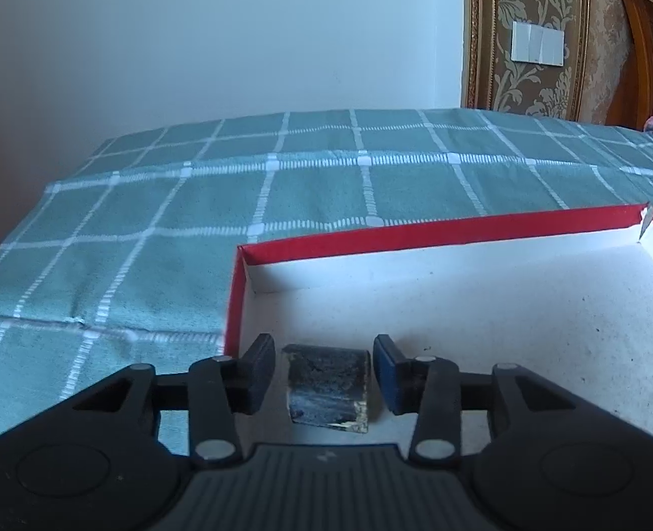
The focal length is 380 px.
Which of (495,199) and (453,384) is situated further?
(495,199)

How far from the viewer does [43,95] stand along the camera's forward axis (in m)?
0.514

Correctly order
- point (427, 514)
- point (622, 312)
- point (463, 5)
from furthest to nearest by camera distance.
point (463, 5), point (622, 312), point (427, 514)

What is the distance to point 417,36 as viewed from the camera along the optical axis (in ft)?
2.129

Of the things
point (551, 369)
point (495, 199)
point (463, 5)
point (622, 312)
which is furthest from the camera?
point (463, 5)

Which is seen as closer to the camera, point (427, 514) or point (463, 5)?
point (427, 514)

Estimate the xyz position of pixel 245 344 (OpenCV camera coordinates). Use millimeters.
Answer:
(-39, 38, 174)

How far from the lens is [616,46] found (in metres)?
0.728

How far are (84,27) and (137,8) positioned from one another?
10.9 centimetres

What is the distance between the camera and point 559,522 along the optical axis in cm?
3.8

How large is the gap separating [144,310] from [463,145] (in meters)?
0.357

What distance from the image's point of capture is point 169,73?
1.905ft

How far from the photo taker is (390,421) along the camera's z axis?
154mm

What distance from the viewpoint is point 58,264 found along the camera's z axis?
0.838ft

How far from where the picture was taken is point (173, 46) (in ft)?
1.810

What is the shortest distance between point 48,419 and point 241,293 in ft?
0.441

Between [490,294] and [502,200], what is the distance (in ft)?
0.435

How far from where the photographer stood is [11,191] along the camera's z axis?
1.948 feet

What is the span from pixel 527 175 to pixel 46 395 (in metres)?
0.438

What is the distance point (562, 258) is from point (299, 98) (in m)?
0.597

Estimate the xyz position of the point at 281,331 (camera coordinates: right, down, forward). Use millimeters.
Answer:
(-24, 35, 196)

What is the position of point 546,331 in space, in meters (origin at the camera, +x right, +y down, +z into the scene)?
(0.124, 0.039, 0.183)

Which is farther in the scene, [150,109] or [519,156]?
[150,109]
